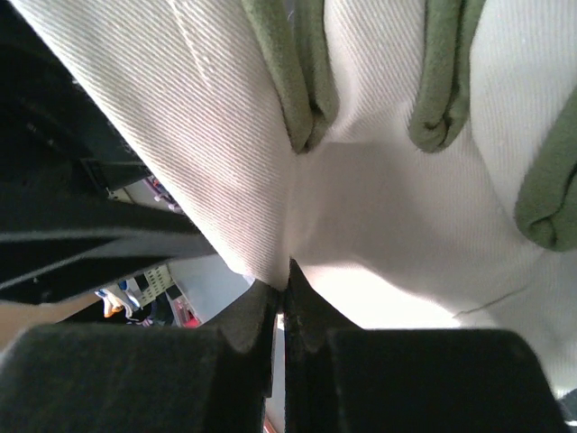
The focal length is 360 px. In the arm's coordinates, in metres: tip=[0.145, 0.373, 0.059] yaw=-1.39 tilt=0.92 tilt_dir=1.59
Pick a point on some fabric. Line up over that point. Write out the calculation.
Fabric: pixel (442, 107)
Going straight down, the gripper lands at: (305, 253)
Error right in the picture ≈ 0.033 m
Error up in the picture ≈ 0.075 m
Picture right, in the arm's axes = (cos(yaw), sin(yaw)) = (cos(-1.39), sin(-1.39)) = (0.180, -0.984)
Picture up, in the arm's axes = (-sin(yaw), cos(yaw)) = (0.984, 0.180)
Move = error right × picture right + error up × picture up = 0.033 × (0.180, -0.984) + 0.075 × (0.984, 0.180) = (0.080, -0.019) m
Goal = tip + move = (0.145, 0.373) + (0.080, -0.019) = (0.225, 0.354) m
Distance to move = √(0.080² + (-0.019)²) = 0.082 m
Lined up before moving (within 0.02 m)? 0.082 ≥ 0.02, so no
